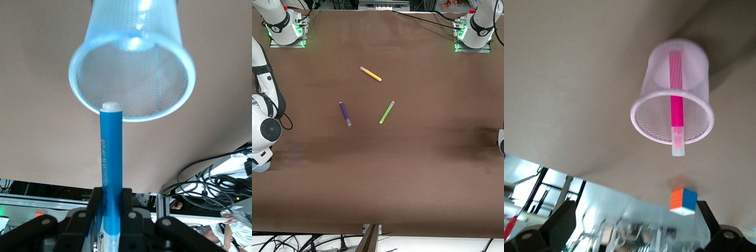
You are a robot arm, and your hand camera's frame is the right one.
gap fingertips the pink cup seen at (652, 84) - 11.2 centimeters
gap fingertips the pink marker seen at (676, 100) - 12.1 centimeters
